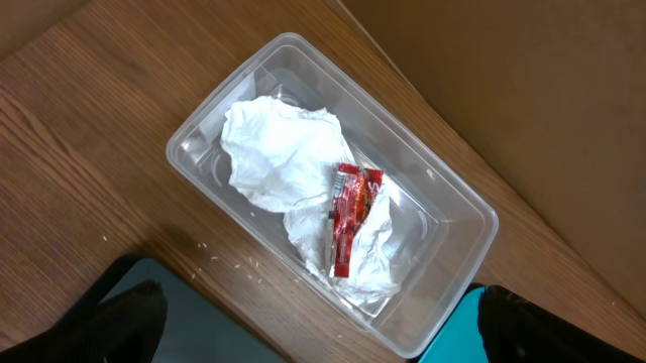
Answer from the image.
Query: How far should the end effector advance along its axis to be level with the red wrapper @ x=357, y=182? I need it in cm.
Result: 29.0 centimeters.
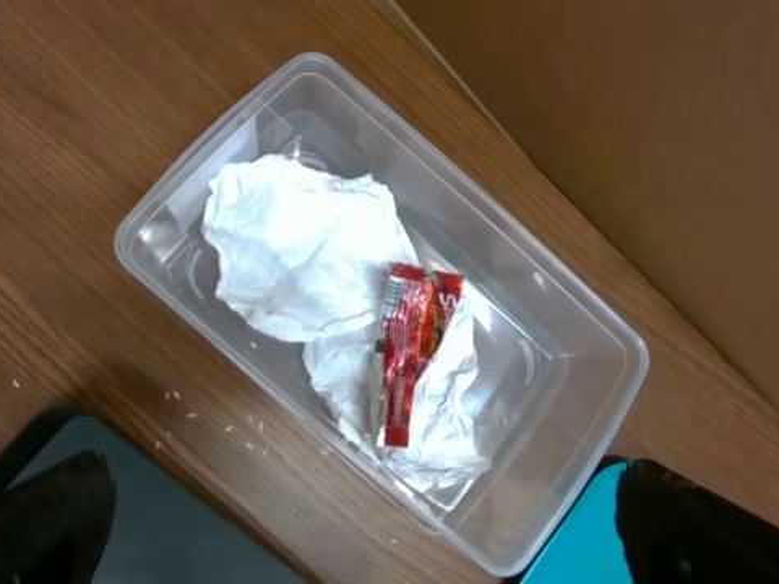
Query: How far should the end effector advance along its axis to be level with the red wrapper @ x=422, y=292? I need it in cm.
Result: 28.8 centimeters.
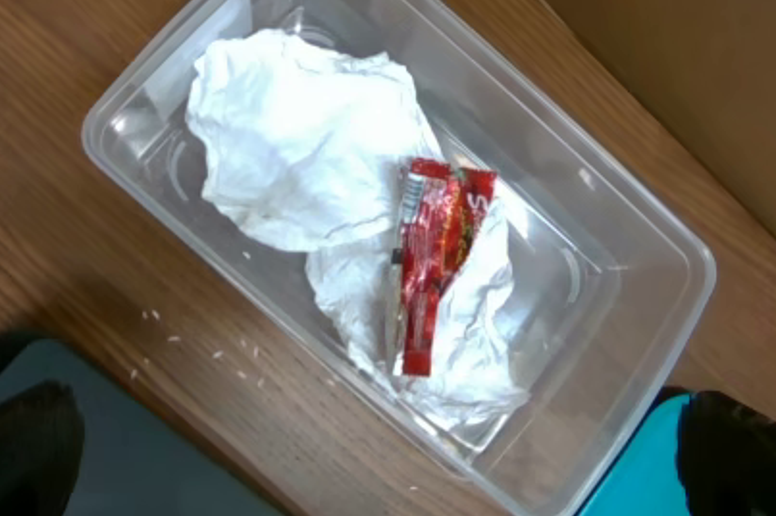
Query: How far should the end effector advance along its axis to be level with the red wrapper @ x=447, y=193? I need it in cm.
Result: 29.0 centimeters.
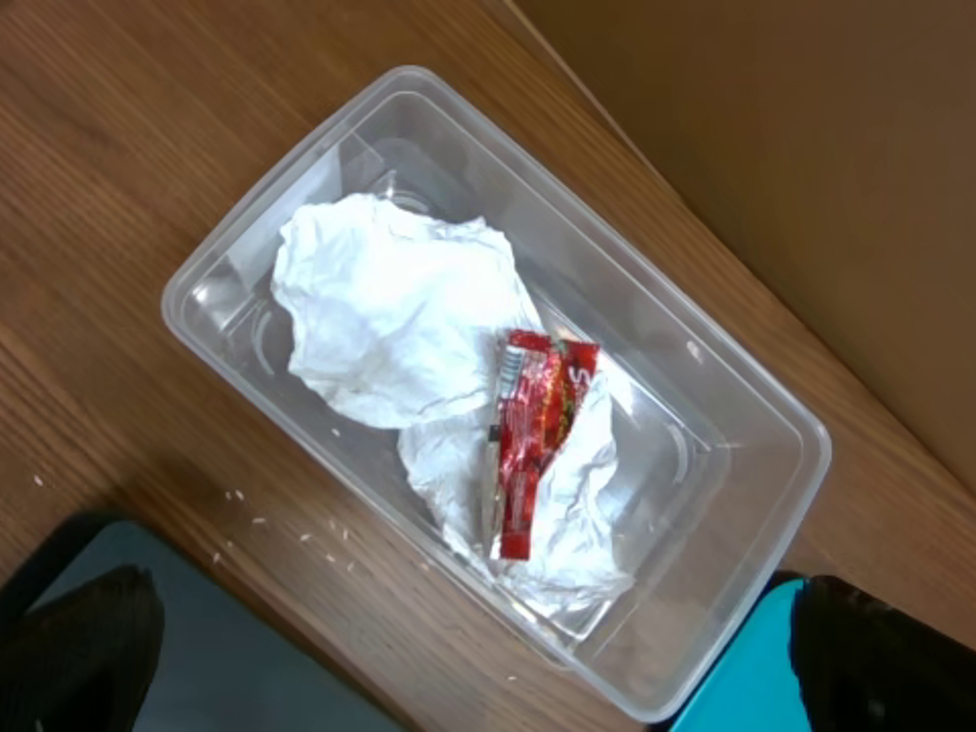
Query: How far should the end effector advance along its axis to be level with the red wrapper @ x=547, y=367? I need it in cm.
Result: 29.0 centimeters.
